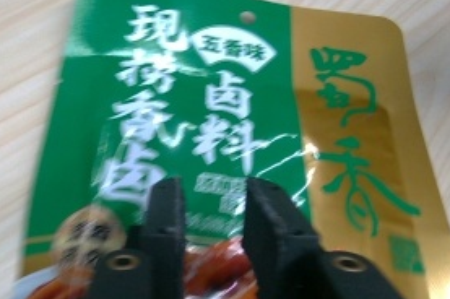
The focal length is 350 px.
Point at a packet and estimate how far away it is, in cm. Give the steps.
Position in the image: (225, 86)
Endpoints: (45, 143), (429, 165)
Span in pixels = sqrt((429 - 45)^2 + (165 - 143)^2) = 385 px
Actual span ≈ 16.4 cm
Distance = focal length * actual span / span in pixels = 350 * 16.4 / 385 = 14.9 cm
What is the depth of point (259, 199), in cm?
8.9
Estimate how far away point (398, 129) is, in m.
0.161
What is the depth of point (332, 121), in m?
0.159
